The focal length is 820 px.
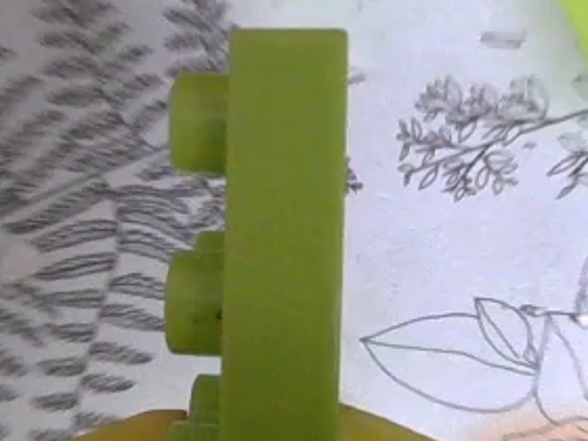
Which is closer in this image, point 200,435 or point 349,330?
point 200,435

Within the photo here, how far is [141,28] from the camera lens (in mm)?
117

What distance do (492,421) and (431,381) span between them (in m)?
0.011

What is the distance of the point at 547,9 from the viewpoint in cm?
12.1

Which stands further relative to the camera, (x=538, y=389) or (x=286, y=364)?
(x=538, y=389)

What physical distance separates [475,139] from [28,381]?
0.245ft

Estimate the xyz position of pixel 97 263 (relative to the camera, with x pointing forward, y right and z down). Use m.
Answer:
(0.119, -0.029, 0.006)

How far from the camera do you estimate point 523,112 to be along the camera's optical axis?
122 mm

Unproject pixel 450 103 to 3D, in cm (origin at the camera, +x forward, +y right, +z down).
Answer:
(12.1, 2.3, -1.7)

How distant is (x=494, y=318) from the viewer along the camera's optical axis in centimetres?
12.4

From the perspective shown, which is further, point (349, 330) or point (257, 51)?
point (349, 330)

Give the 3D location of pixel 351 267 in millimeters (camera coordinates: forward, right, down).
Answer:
(122, 8, 7)

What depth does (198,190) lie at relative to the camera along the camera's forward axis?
0.119 meters

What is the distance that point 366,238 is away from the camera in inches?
4.79

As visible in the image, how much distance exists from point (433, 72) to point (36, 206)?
61 mm

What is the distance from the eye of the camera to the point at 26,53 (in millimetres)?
116

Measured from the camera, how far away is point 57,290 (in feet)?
0.391

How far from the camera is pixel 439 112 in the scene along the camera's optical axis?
121 mm

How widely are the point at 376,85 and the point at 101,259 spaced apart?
4.8 centimetres

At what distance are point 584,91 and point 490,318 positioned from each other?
36mm
